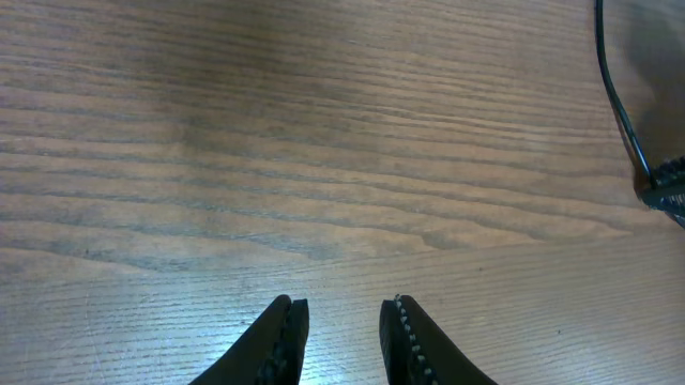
Between the surface at [592, 349] and the surface at [232, 166], how far is it?
Answer: Straight line: 325 mm.
what is distance of the surface at [232, 166] to the camera
Answer: About 198 mm from the camera.
Check whether the distance from the camera to the surface at [592, 16] exceeds 500 mm.
Answer: no
If I'm looking through this camera, how far away is the surface at [622, 230]?
Answer: That's 299 mm.
Depth to the surface at [592, 349], please.
Answer: The surface at [592, 349] sits about 292 mm away.
